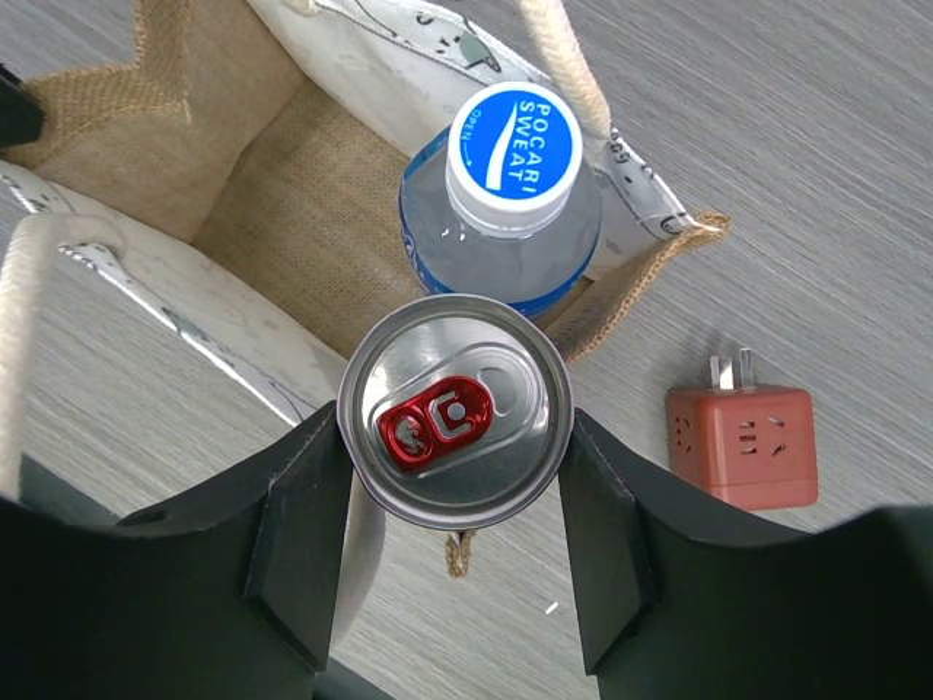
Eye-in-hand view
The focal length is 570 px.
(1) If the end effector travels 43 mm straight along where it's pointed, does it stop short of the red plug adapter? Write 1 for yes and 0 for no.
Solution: 1
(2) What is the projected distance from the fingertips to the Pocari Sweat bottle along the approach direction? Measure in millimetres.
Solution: 20
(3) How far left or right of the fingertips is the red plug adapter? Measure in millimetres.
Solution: 134 to the right
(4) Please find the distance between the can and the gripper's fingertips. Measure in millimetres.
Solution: 28
